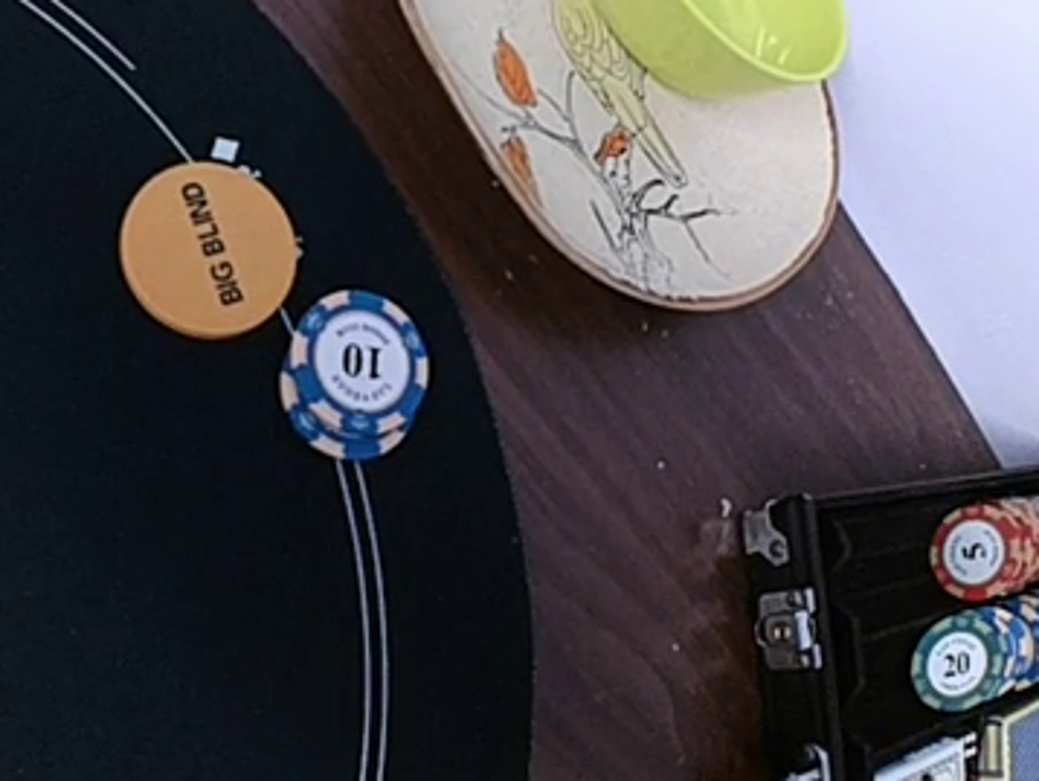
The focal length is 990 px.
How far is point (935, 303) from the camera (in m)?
0.42
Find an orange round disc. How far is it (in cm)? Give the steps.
Pixel: (207, 236)
Edge pixels: (144, 186), (271, 313)
Size in pixels = sqrt((271 - 144)^2 + (313 - 186)^2) = 180 px
True size: about 4.8 cm
Depth = focal length * true size / size in pixels = 990 * 4.8 / 180 = 26.4 cm
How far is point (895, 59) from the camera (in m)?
0.37
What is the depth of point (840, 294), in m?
0.40
